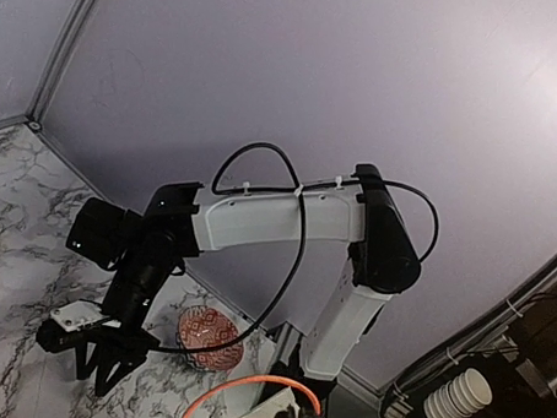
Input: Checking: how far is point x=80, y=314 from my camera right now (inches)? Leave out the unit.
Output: 16.5
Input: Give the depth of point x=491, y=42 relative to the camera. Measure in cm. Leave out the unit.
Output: 57.3
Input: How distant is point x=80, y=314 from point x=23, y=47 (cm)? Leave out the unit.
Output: 54.9
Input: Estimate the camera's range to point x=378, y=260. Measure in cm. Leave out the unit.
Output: 42.3
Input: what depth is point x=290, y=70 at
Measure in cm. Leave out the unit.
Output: 67.4
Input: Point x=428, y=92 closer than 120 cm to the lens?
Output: yes
